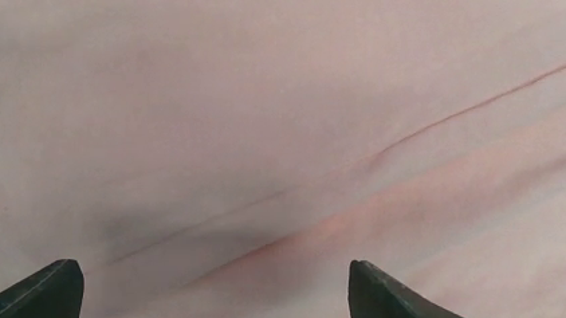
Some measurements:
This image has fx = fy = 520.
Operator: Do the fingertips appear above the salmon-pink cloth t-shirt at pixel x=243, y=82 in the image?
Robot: No.
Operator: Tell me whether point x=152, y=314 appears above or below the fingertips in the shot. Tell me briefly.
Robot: In the shot, point x=152, y=314 is below the fingertips.
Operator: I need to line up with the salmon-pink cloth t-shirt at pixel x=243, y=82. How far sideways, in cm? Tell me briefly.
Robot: 0.9 cm to the right, more or less.
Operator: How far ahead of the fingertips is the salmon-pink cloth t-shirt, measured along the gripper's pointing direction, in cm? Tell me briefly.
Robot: 6.2 cm ahead.
